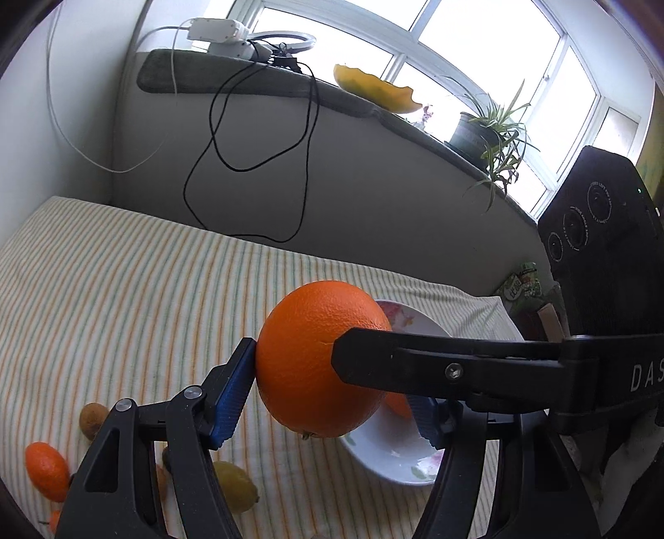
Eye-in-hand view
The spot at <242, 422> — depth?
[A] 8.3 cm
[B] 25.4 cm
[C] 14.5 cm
C
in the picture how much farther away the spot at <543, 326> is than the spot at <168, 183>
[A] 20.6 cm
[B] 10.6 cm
A
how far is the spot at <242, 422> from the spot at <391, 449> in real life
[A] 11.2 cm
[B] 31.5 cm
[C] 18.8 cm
A
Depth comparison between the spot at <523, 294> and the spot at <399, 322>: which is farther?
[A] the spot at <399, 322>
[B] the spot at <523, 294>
B
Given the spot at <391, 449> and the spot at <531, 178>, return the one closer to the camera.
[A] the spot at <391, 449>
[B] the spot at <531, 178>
A
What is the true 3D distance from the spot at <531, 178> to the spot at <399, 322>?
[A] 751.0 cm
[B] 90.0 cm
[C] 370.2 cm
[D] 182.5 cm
D
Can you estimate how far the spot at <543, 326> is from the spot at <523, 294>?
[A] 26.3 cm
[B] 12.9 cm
B
